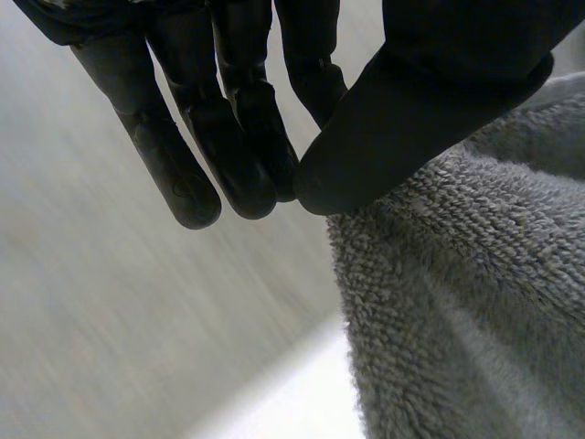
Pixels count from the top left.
Find the depth of pixel x=286, y=289. (in cm)
Answer: Approximately 65.2 cm
Is pixel x=90, y=228 nearer than 94 cm to the camera or not? Yes or no?
Answer: Yes
Find the depth of pixel x=142, y=208. (in cm)
Answer: Approximately 56.7 cm
More than 30 cm between the camera and pixel x=141, y=178? Yes or no?
Answer: Yes
What is the true 3D distance from pixel x=141, y=178 to pixel x=90, y=228? (in cm)
Answer: Approximately 10.6 cm
Kindly provide the distance between pixel x=118, y=133 and pixel x=79, y=382. (in cm)
Answer: Approximately 37.9 cm
